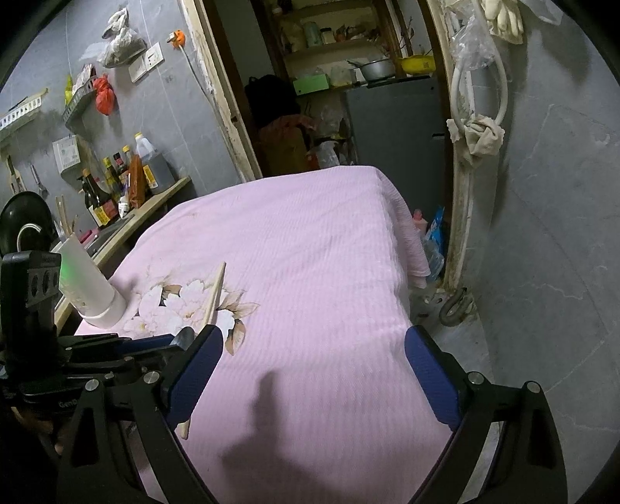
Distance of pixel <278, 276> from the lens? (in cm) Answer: 22.1 cm.
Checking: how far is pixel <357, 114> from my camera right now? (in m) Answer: 0.842 m.
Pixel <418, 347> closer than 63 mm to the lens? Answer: No.
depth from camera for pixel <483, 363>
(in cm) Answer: 65.1 cm.
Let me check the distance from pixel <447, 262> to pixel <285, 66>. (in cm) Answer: 176.3 cm.
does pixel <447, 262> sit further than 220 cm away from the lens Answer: No.
